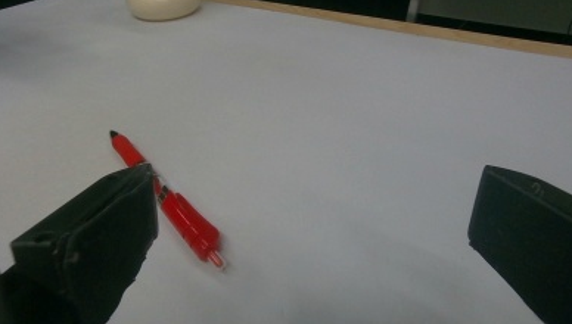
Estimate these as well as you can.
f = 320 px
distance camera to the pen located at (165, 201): 18.2 centimeters
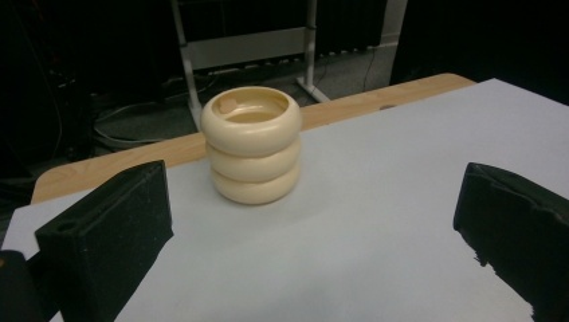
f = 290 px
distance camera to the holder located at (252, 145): 26.8 centimeters
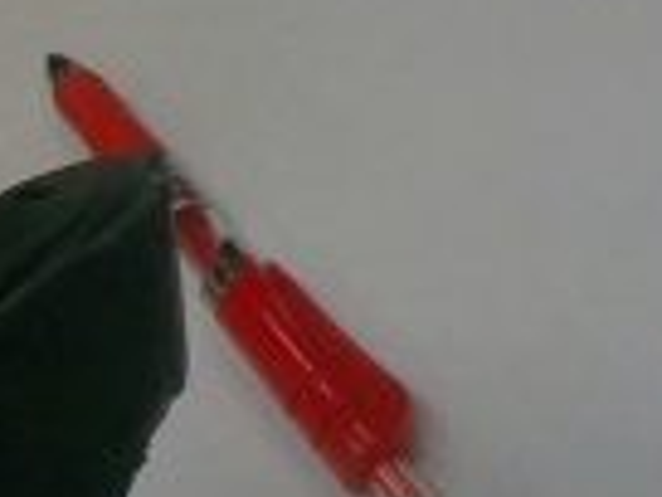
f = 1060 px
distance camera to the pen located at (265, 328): 18.4 centimeters
